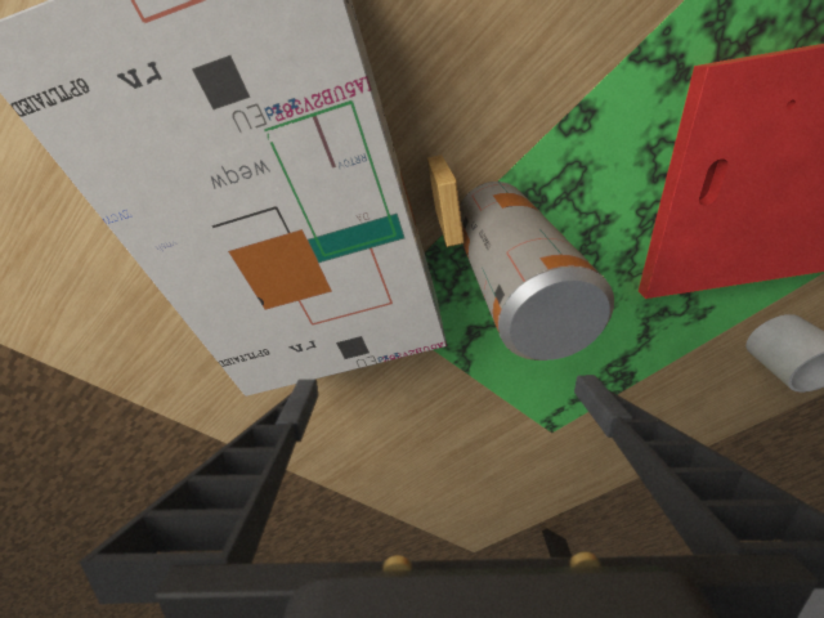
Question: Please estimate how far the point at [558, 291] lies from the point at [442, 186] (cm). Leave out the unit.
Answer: 8.6

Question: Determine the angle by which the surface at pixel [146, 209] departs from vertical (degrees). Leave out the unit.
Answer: 90

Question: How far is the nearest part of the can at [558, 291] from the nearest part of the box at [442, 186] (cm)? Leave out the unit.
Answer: 0.6

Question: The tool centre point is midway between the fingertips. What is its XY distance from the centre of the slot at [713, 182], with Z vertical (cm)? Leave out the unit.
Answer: 21.1

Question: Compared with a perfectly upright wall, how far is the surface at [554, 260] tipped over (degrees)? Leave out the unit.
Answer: 0

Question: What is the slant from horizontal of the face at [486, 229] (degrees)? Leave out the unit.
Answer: 90

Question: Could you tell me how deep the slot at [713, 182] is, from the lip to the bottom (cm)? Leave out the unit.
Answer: 1.0

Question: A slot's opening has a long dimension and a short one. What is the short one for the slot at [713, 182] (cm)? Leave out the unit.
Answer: 1.4

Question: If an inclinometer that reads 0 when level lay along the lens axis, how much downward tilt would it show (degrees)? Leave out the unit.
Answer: 55

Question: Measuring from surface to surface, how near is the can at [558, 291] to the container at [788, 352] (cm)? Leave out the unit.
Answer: 27.6

